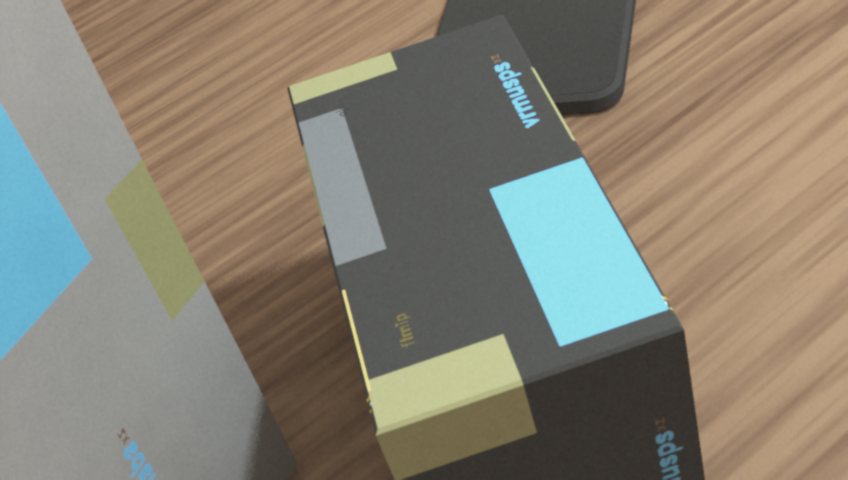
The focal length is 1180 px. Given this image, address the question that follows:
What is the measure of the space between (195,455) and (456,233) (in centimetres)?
8.1

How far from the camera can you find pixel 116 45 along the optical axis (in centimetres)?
51.0

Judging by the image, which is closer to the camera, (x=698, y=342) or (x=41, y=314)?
(x=41, y=314)

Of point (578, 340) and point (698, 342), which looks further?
point (698, 342)

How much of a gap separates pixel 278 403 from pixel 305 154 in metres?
0.077

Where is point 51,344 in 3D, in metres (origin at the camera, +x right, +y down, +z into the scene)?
(-0.073, 0.020, 0.232)

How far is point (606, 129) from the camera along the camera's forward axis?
38.8 cm

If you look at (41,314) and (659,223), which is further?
(659,223)

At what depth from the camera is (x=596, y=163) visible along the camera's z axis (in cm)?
37.7

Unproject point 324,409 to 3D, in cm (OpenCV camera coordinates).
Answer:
(-2.8, 4.7, 32.8)

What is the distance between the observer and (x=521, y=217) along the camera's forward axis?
26.1cm

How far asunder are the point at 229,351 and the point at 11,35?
98mm

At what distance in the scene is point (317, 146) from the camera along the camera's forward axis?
29.9cm

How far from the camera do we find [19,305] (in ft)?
0.734

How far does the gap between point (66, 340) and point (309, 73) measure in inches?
9.37

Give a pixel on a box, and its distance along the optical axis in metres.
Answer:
(490, 274), 0.250 metres

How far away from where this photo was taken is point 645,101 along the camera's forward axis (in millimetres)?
394

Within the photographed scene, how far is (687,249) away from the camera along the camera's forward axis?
0.339m
